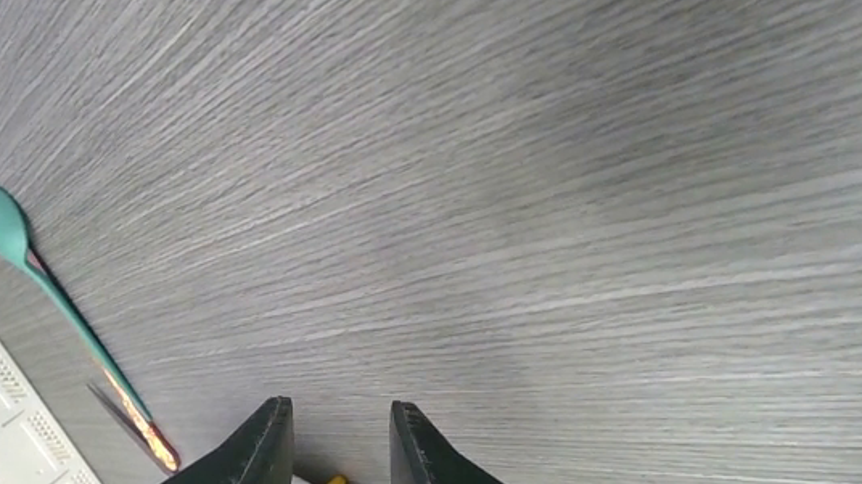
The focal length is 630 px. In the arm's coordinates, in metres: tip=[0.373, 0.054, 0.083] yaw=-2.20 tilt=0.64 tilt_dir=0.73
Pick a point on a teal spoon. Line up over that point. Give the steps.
Teal spoon: at (4, 224)
Going straight down, the gripper lands at: (474, 270)
Gap right in the image: about -0.281 m
Gap up in the image: about -0.085 m (as if seen from straight overhead; perspective puts the point's pixel above the landing spot)
Image right, in the arm's axes = (cos(yaw), sin(yaw)) = (cos(-2.20), sin(-2.20)) = (-0.589, -0.808)
Image up, in the arm's axes = (-sin(yaw), cos(yaw)) = (0.808, -0.589)
Move = gap right * image right + gap up * image up = -0.281 * (-0.589, -0.808) + (-0.085) * (0.808, -0.589) = (0.097, 0.277) m
New position = tip + move = (0.373, 0.054) + (0.097, 0.277) = (0.470, 0.331) m
Distance to move = sqrt(0.097^2 + 0.277^2) = 0.293 m
Lined up to begin with (within 0.02 m)? 0.293 >= 0.02, so no
